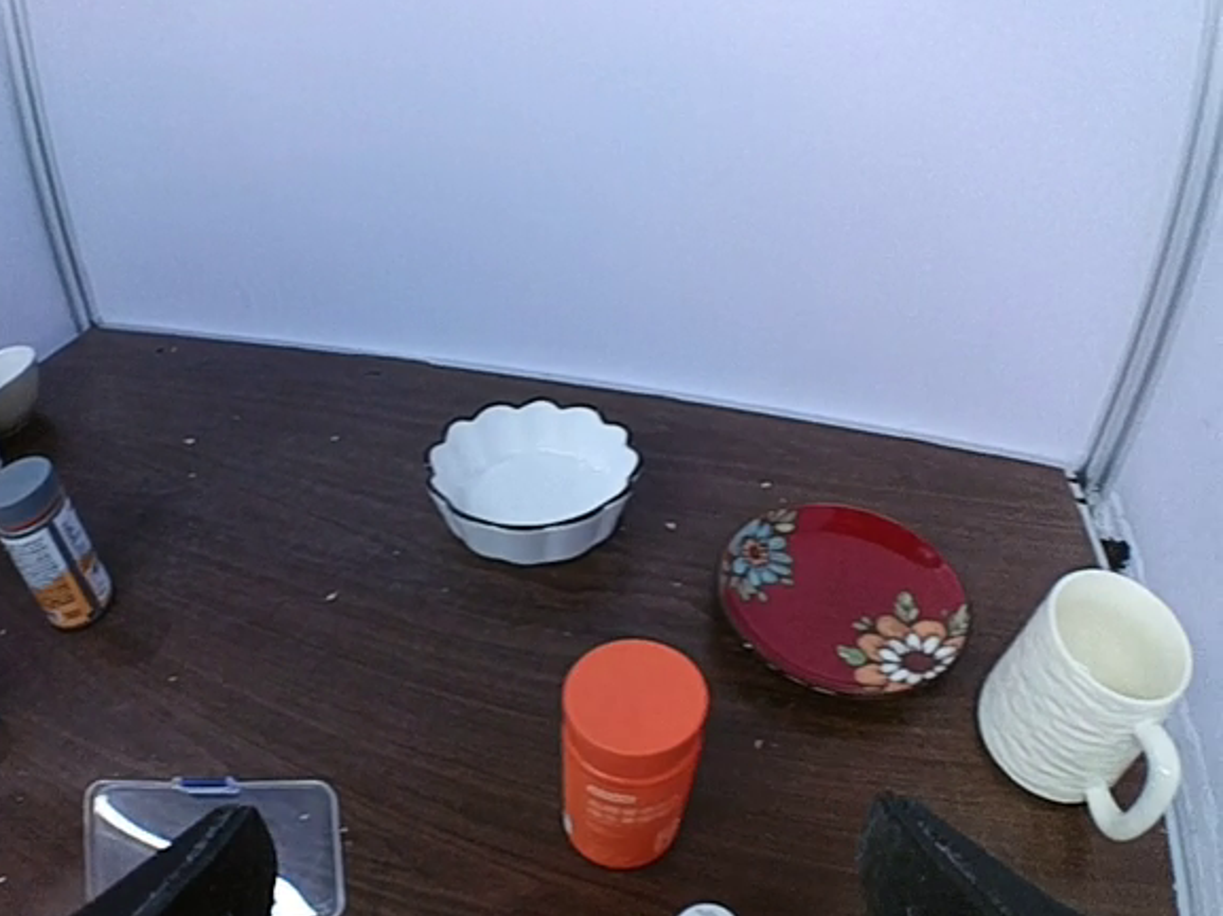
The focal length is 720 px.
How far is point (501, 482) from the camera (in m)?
0.502
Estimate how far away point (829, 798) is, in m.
0.311
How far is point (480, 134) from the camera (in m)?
0.555
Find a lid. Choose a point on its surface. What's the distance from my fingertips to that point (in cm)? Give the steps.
Where the fingertips would meet: at (566, 854), depth ≈ 9.2 cm
Lid: at (636, 698), depth ≈ 24.3 cm
Forward = object depth − fingertip depth = 24.3 − 9.2 = 15.1 cm
Right of the fingertips ≈ 2.7 cm
Down from the fingertips ≈ 2.6 cm
Straight-line distance = √(forward² + right² + down²) = √(15.1² + 2.7² + 2.6²) = 15.6 cm
